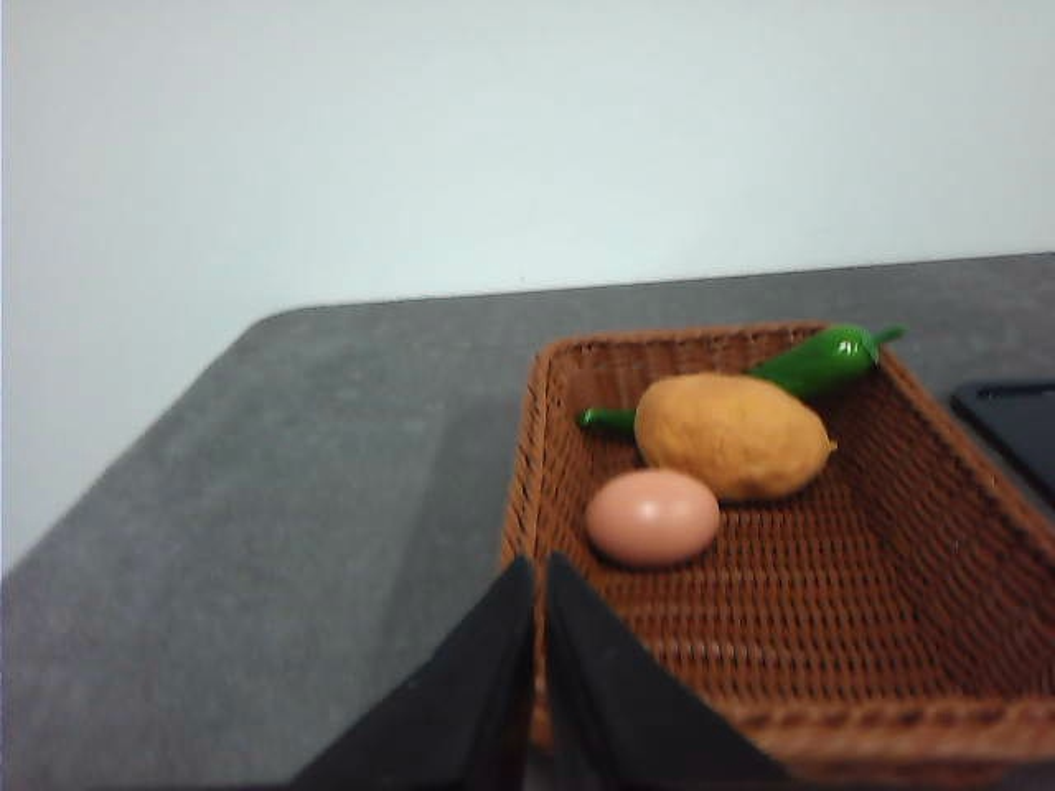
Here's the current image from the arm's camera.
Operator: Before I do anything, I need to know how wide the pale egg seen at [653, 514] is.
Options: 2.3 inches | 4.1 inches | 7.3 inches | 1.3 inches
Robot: 2.3 inches
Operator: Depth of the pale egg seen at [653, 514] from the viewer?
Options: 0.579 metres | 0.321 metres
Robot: 0.321 metres
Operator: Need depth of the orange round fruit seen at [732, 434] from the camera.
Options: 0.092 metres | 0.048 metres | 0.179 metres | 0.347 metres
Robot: 0.347 metres
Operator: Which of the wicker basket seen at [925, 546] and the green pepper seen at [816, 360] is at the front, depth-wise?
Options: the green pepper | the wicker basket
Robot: the wicker basket
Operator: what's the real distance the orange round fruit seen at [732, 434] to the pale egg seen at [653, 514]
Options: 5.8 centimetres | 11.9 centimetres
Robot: 5.8 centimetres
